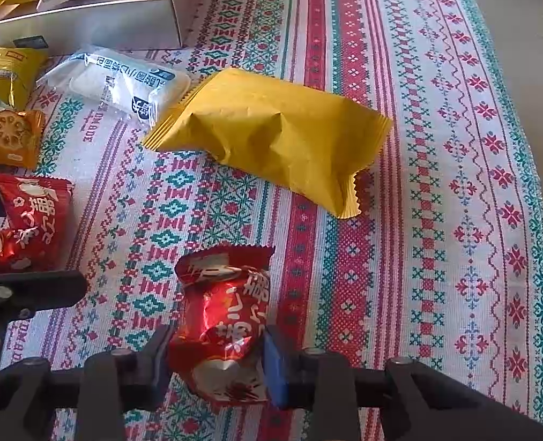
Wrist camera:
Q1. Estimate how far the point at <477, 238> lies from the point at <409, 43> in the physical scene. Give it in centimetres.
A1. 16.3

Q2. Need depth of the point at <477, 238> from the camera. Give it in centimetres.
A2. 20.2

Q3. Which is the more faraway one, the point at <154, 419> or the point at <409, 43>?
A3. point at <409, 43>

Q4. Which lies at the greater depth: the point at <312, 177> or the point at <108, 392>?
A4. point at <312, 177>

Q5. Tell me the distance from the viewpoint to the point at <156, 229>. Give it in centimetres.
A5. 20.4

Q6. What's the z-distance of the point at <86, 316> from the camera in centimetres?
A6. 18.1

